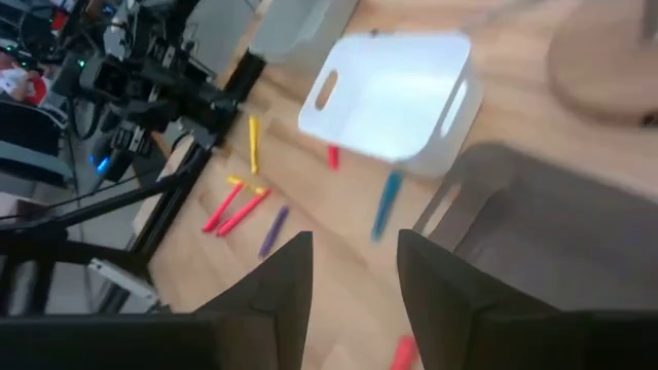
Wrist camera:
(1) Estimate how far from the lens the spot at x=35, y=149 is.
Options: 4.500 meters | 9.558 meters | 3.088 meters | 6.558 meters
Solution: 4.500 meters
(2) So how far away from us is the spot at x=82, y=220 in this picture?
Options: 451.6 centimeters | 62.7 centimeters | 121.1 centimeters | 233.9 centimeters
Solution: 62.7 centimeters
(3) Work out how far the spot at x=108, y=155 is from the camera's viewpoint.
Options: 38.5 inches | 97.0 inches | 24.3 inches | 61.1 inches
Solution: 38.5 inches
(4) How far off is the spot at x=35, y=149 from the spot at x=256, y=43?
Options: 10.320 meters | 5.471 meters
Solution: 5.471 meters
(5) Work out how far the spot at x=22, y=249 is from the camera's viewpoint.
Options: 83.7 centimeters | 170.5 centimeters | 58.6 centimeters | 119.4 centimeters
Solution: 58.6 centimeters
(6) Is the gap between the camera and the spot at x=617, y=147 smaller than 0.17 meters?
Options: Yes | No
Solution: No
